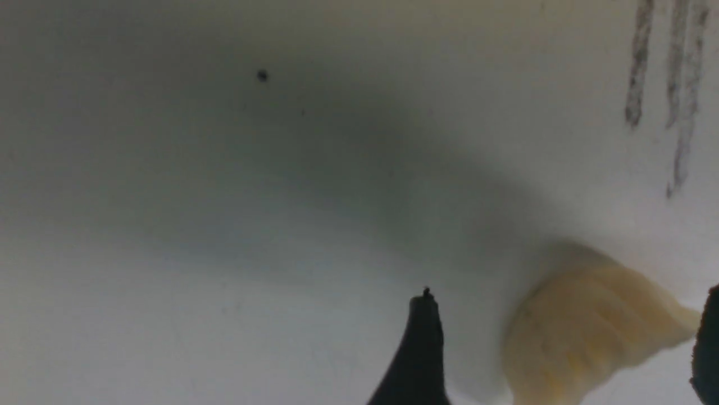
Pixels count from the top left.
distance from the cream dumpling at [584, 332] to point [655, 185] is roughly 4.7 cm
The depth of point [655, 185] minus the depth of point [397, 381] comes out to 5.8 cm.
The cream dumpling at [584, 332] is at a depth of 13.0 cm.
The range from the camera to point [257, 295] is 15.4 cm.
The depth at point [122, 221] is 15.3 cm.
The camera sees point [328, 252] at a depth of 15.1 cm.
Along the camera's viewing axis, point [343, 165] is 14.6 cm out.
